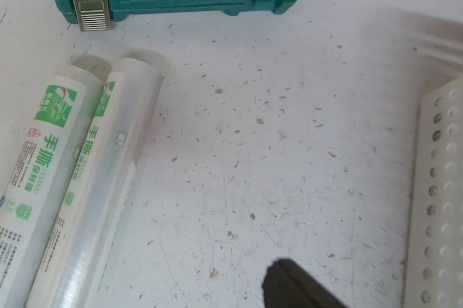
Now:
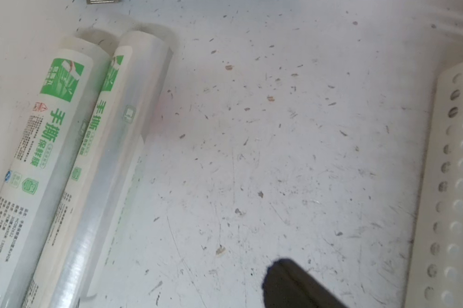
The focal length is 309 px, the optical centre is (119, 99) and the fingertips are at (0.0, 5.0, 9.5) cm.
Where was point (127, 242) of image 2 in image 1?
[120, 266]
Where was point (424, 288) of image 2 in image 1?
out of view
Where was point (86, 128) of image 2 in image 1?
[79, 153]
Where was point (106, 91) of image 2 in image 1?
[98, 116]
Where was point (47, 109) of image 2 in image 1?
[41, 134]
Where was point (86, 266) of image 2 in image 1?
[79, 292]
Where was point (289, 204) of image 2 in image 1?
[280, 226]
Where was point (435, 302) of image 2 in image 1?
out of view
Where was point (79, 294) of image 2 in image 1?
out of view
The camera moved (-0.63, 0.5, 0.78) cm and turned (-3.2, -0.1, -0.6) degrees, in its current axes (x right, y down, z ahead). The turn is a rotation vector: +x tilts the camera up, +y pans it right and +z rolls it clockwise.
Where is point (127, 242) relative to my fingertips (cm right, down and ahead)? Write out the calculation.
Match in image 1: (120, 266)
Lens distortion: small
With the camera's turn undone = (120, 266) rotated by (3.2, 0.1, 0.6) degrees = (119, 244)
Parallax in x = 119 - 127 = -8 px, too small to triangulate
Estimated depth: about 25.6 cm
Right of the camera: about 0.7 cm
Down from the camera: about 11.1 cm
From the fingertips = (right, down, depth) - fingertips = (0.7, 11.1, 25.6) - (0.0, 5.0, 9.5) = (0.7, 6.1, 16.1) cm
Between the fingers? no
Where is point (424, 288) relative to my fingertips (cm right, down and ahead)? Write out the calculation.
Match in image 1: out of view, so can't triangulate
Estimated depth: about 21.7 cm
Right of the camera: about 21.5 cm
Down from the camera: about 12.5 cm
From the fingertips = (right, down, depth) - fingertips = (21.5, 12.5, 21.7) - (0.0, 5.0, 9.5) = (21.5, 7.5, 12.2) cm
Between the fingers? no
